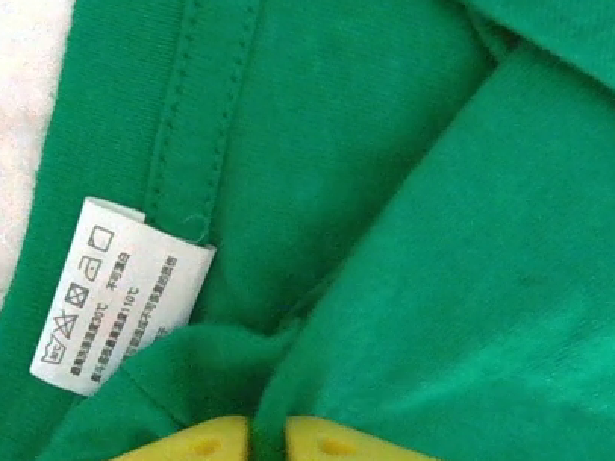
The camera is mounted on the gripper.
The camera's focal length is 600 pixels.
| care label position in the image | (123, 296) |
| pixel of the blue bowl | no blue bowl in view |
